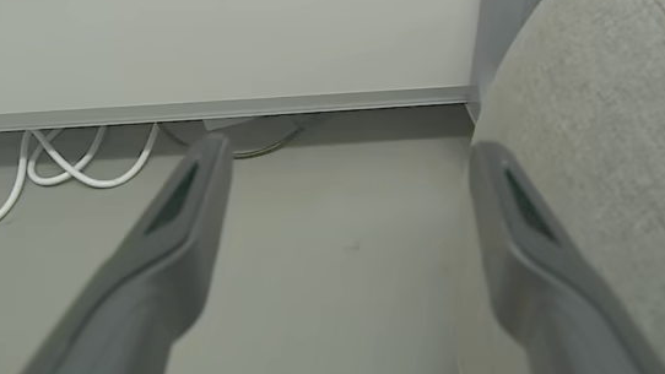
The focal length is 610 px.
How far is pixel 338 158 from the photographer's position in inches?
24.53

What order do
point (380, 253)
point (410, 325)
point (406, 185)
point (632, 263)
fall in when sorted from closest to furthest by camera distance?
1. point (632, 263)
2. point (410, 325)
3. point (380, 253)
4. point (406, 185)

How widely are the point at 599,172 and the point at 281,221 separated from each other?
0.417m

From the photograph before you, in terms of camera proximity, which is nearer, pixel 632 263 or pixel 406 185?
pixel 632 263

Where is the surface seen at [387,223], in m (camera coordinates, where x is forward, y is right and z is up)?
(0.558, 0.050, -0.033)

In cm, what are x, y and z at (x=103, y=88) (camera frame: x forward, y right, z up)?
(54.4, -20.7, 8.9)

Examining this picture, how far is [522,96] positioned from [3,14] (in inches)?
17.47

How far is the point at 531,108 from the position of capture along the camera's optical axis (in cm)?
21.5

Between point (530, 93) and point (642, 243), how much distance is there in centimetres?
8.9

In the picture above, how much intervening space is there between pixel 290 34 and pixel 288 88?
0.190ft

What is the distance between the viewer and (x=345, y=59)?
0.540 meters

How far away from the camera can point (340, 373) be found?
1.495 feet

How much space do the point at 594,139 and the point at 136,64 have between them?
44.5 cm

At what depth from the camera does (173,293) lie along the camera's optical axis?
0.081 metres

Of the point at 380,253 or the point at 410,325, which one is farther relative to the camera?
the point at 380,253

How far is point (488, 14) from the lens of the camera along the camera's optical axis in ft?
1.681

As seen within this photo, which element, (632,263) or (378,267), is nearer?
(632,263)

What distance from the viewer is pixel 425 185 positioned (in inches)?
23.28

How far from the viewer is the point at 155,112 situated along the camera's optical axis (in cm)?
56.7

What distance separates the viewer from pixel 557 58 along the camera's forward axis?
0.208 meters

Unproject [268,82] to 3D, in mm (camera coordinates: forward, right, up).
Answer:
(552, -60, 97)

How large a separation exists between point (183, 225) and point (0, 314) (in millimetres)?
495

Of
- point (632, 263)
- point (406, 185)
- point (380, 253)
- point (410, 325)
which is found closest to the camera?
point (632, 263)
